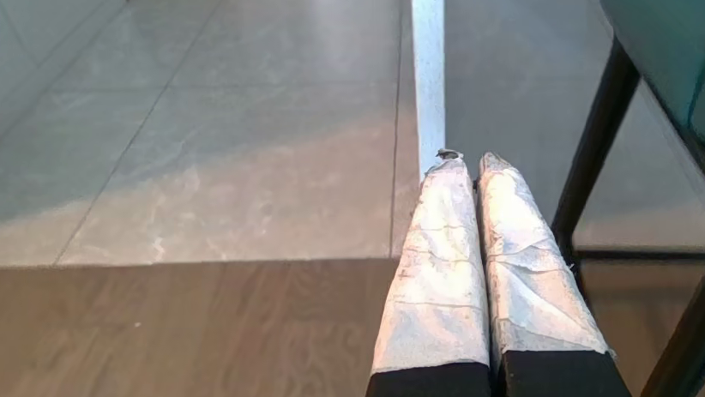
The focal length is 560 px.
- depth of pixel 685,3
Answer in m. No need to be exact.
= 0.3
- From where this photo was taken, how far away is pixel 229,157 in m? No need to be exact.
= 1.3
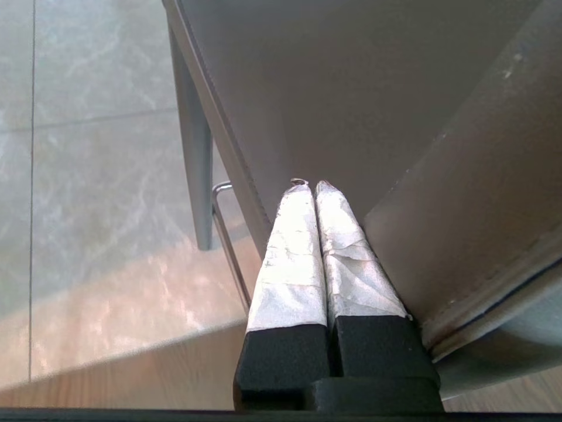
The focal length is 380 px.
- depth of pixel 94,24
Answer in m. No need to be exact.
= 1.2
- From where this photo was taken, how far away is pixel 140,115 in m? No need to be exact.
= 1.0
